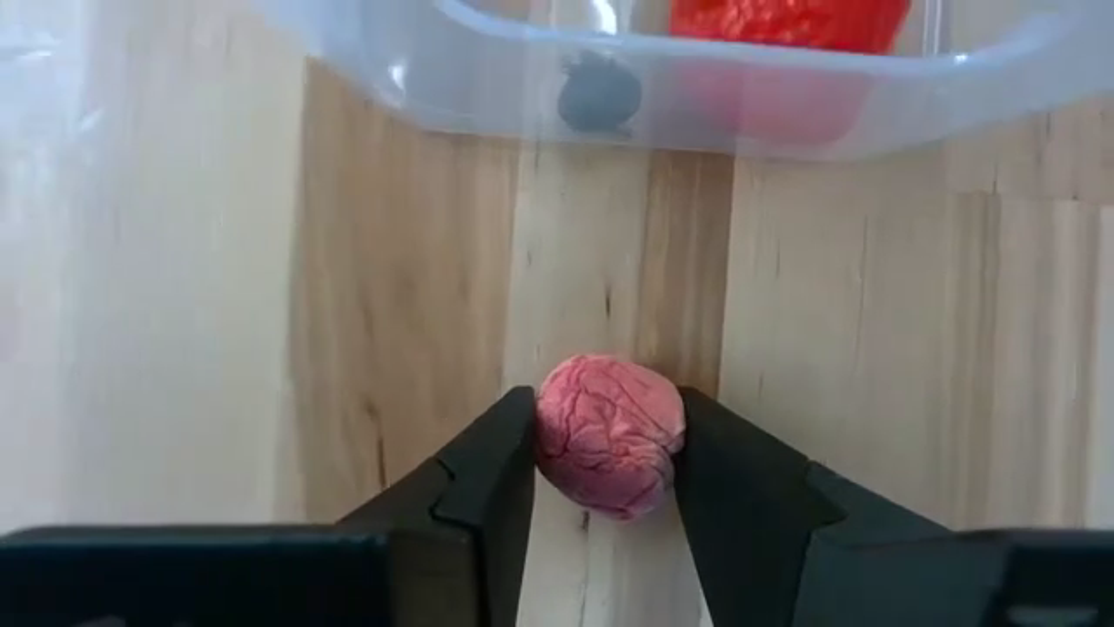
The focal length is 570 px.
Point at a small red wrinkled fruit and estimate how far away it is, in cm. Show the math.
Pixel: (608, 432)
Edges: (582, 506), (628, 362)
Apparent size = sqrt((628 - 582)^2 + (506 - 362)^2) = 151 px
True size ≈ 2.6 cm
Distance = focal length * true size / apparent size = 570 * 2.6 / 151 = 9.8 cm
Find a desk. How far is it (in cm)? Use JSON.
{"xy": [211, 350], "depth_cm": 11.1}
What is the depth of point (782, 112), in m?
0.11
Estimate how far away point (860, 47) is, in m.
0.10
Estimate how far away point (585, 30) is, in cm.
11.2
